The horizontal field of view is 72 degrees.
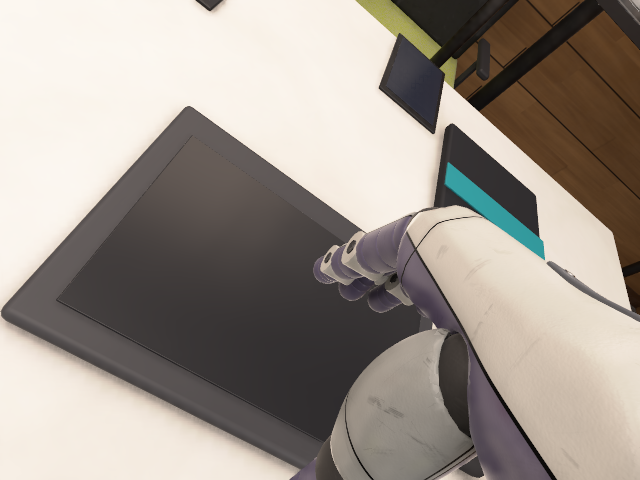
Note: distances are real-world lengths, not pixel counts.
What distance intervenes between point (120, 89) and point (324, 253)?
1.080 ft

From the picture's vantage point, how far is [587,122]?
7.422 feet

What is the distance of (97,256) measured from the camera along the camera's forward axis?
0.419 meters

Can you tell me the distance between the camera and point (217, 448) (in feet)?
1.381

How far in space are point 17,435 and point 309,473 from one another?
0.332 metres

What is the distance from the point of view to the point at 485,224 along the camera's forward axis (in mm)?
123

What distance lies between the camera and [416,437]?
3.69 inches

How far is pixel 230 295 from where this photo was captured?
47.9 centimetres

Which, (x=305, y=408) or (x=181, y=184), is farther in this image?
(x=181, y=184)

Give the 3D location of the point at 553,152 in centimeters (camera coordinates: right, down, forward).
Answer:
(128.8, -48.3, 242.9)

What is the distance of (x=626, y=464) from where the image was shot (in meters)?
0.060

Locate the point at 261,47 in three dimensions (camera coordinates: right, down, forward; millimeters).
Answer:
(-100, -329, 753)

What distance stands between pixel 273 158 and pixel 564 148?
89.43 inches

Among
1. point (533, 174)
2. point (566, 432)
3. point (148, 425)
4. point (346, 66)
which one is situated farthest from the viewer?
point (533, 174)

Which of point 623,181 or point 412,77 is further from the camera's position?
point 623,181

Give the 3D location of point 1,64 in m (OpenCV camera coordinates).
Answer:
(-0.344, -0.189, 0.475)

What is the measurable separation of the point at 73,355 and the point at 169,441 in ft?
0.378

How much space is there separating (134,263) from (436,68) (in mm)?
944

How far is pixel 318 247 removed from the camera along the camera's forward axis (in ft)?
1.921

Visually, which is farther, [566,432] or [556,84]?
[556,84]

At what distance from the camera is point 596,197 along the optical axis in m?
2.556

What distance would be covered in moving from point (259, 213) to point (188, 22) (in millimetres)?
348

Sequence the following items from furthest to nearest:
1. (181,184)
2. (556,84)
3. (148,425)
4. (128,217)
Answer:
(556,84) → (181,184) → (128,217) → (148,425)
